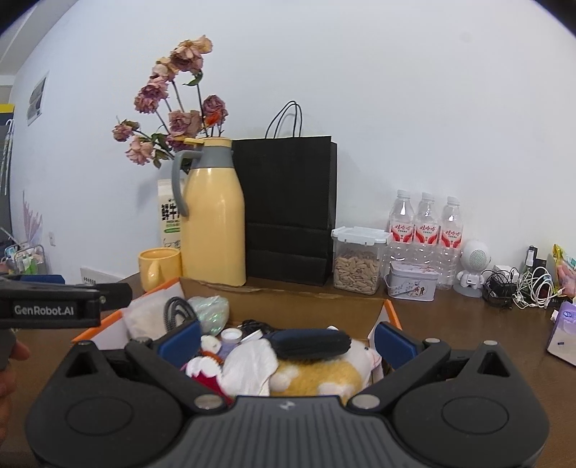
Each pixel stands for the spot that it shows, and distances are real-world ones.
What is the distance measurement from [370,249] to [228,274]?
0.298 meters

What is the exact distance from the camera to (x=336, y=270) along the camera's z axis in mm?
578

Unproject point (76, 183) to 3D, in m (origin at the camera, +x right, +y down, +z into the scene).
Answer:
(-1.028, -0.375, 0.955)

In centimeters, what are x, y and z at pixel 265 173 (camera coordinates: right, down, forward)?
(-5.3, -19.8, 58.5)

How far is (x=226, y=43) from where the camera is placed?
60.9cm

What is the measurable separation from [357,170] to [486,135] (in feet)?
1.237

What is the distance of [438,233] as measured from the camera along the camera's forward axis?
566mm

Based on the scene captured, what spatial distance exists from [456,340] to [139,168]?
1042mm

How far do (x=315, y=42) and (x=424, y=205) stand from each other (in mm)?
526

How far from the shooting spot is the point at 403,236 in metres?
0.583

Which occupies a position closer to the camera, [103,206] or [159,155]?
[159,155]

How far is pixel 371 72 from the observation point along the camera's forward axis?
21.41 inches

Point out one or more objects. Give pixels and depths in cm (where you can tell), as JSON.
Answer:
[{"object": "fuzzy yellow-and-white plush toy", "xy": [324, 371], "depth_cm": 23.2}, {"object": "crumpled white cloth", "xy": [248, 367], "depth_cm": 25.1}, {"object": "dark blue ribbed oval case", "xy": [306, 342], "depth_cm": 23.8}, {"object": "crinkled pale green bag", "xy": [211, 311], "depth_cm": 35.8}, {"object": "purple tissue pack", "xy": [563, 333]}]

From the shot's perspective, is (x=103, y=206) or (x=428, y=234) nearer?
(x=428, y=234)

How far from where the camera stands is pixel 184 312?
317mm

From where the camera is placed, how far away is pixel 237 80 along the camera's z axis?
0.636 meters

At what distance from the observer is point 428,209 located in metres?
0.574
